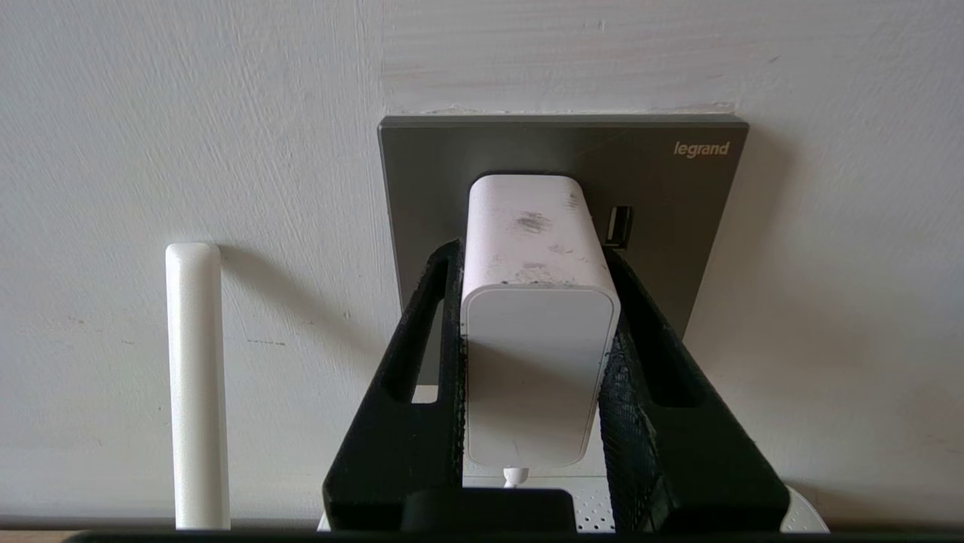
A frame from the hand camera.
Measured point to point, the wall socket seen at (678, 211) and the adapter seen at (538, 331) are 0.059 m apart.
The actual length of the adapter seen at (538, 331) is close to 0.071 m.
The real width of the adapter seen at (538, 331) is roughly 0.030 m.
The distance between the lens and the wall socket seen at (678, 211) is 0.127 m.
